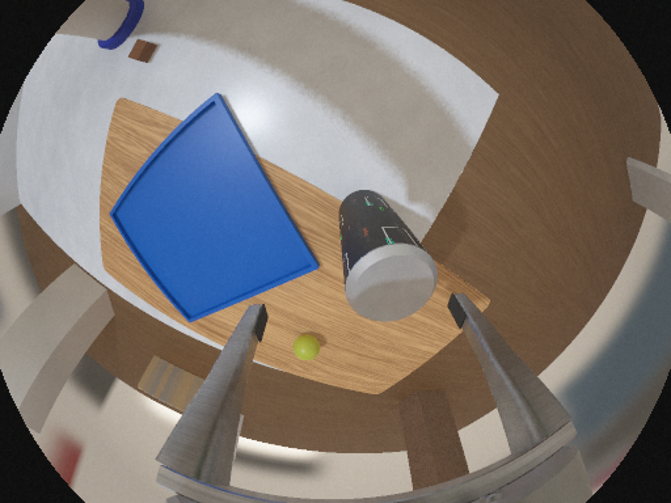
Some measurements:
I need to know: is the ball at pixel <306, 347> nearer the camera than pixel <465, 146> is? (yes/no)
no
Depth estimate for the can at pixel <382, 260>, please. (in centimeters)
Estimated at 10.4 cm.
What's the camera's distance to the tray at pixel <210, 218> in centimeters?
It's about 22.7 cm away.
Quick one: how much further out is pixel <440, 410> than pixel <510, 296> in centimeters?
About 36.0 cm.
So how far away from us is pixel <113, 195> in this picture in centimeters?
20.3 cm from the camera.
